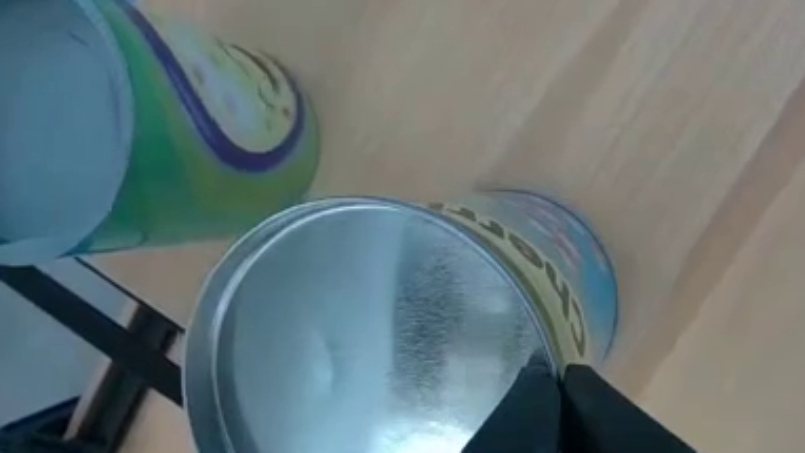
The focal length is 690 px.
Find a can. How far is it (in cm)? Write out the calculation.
Position in the image: (91, 129)
Opposite edges: (43, 260), (136, 9)
Apparent size = sqrt((136 - 43)^2 + (260 - 9)^2) = 268 px
Actual size: about 5.8 cm
Depth = focal length * actual size / apparent size = 690 * 5.8 / 268 = 14.9 cm
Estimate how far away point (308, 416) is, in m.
0.12
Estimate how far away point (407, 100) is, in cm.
20.7
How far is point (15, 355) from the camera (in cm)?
149.1
